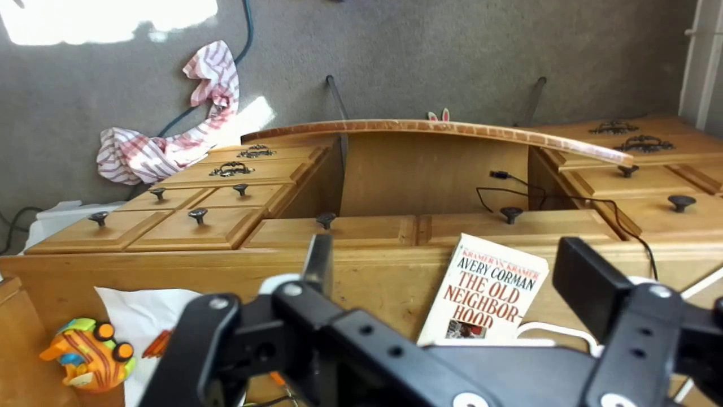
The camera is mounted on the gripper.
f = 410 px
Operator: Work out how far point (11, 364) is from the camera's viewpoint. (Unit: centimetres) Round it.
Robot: About 62 cm from the camera.
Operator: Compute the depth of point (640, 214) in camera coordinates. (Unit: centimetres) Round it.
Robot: It's 56 cm away.
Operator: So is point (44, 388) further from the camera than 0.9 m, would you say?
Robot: no
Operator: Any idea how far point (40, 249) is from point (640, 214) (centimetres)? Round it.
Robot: Somewhere around 89 cm.
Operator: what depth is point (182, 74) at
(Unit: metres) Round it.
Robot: About 1.26 m.
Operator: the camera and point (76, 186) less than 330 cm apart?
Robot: yes
